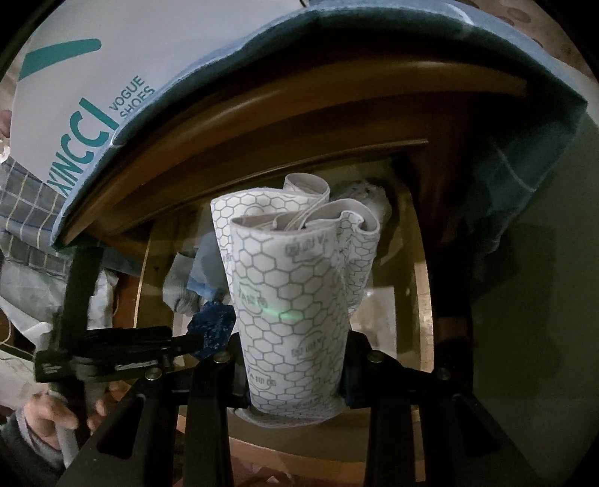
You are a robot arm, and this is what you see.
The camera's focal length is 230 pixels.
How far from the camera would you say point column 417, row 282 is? 0.162 metres
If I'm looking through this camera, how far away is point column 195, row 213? 0.390 metres
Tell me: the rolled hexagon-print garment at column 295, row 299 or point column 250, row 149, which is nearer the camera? The rolled hexagon-print garment at column 295, row 299
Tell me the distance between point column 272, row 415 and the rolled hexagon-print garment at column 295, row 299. 0.056 metres
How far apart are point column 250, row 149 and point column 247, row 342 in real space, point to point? 0.116 metres
